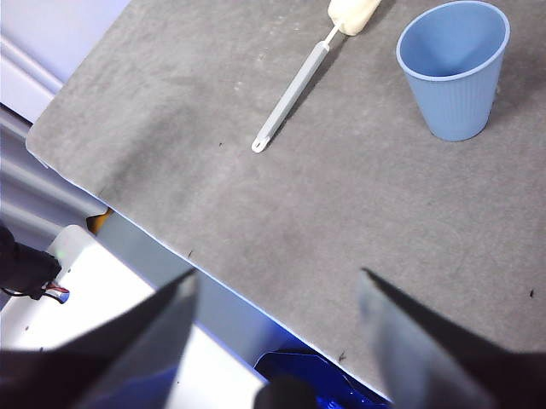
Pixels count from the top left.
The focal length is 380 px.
Question: In the camera's image, would moving the cup at (450, 50) straight to the left head it toward the grey handle at (285, 104)?
(A) yes (B) no
Answer: (A) yes

Question: Imagine looking back at the camera from the far side of the scene. Would the grey handle at (285, 104) be on your right or left compared to the cup at (450, 50)?
(A) left (B) right
Answer: (B) right

